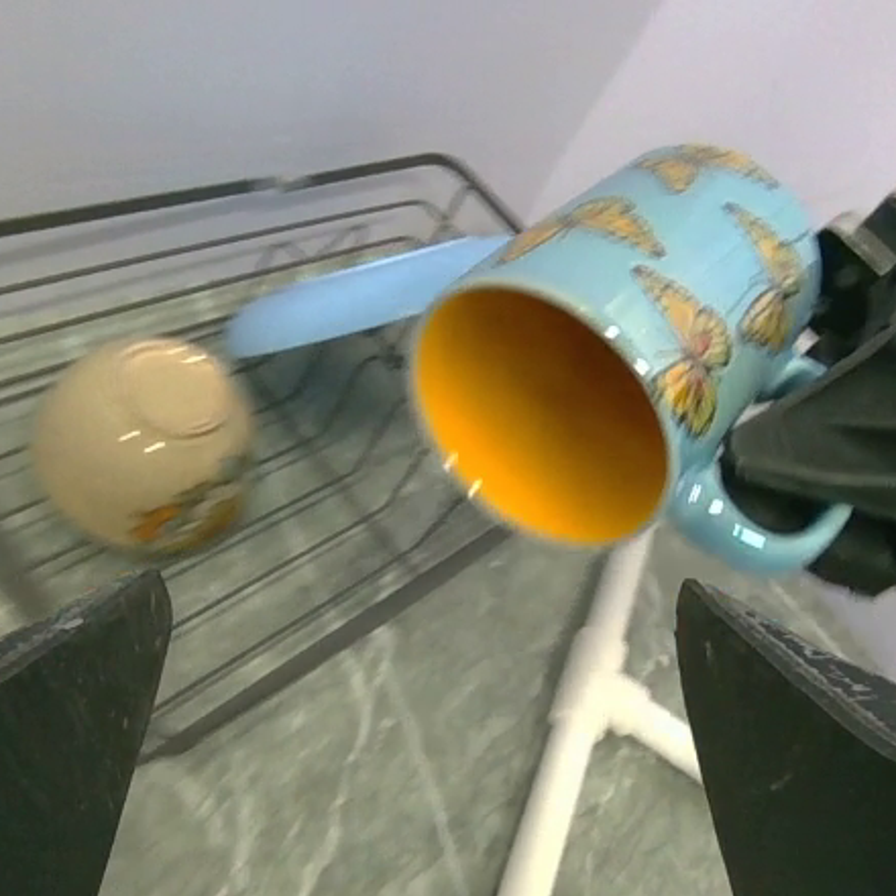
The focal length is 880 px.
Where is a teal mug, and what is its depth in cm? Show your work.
Pixel: (544, 398)
Edge pixels: (596, 185), (640, 530)
Size in pixels = sqrt((640 - 596)^2 + (530 - 185)^2) = 348 px
Real size ≈ 9.9 cm
Distance from the camera = focal length * real size / size in pixels = 880 * 9.9 / 348 = 25.0 cm
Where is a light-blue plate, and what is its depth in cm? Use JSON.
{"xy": [365, 296], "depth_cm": 44.2}
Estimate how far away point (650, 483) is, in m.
0.245
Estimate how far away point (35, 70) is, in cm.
40.2
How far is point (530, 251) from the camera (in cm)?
23.1
